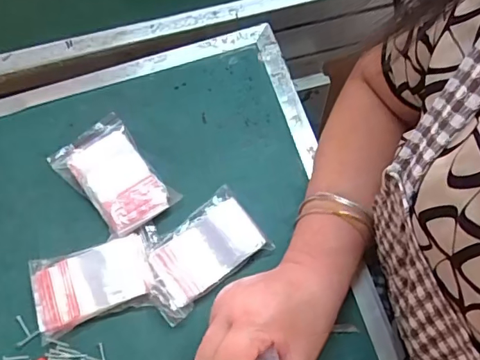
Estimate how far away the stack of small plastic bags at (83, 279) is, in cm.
41.4
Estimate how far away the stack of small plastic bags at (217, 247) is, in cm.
42.1
